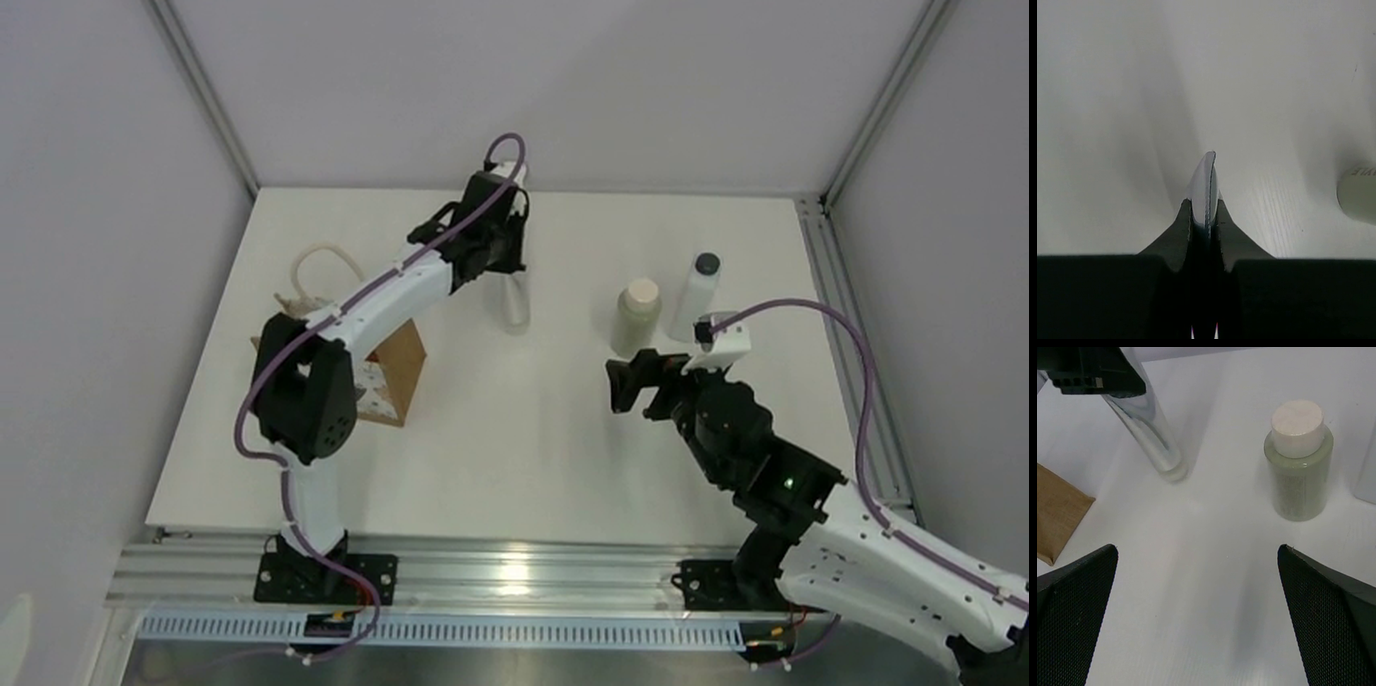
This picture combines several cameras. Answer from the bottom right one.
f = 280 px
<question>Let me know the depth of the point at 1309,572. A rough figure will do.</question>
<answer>around 107 mm</answer>
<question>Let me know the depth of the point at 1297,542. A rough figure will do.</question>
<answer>around 355 mm</answer>
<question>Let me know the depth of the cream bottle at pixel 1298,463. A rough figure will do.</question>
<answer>around 273 mm</answer>
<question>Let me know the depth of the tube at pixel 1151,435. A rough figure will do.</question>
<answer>around 378 mm</answer>
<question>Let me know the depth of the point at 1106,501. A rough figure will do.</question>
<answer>around 492 mm</answer>
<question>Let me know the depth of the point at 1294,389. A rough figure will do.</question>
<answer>around 481 mm</answer>
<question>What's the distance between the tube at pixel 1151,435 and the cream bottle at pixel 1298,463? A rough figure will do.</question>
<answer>around 204 mm</answer>
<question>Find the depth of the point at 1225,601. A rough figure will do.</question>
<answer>around 347 mm</answer>
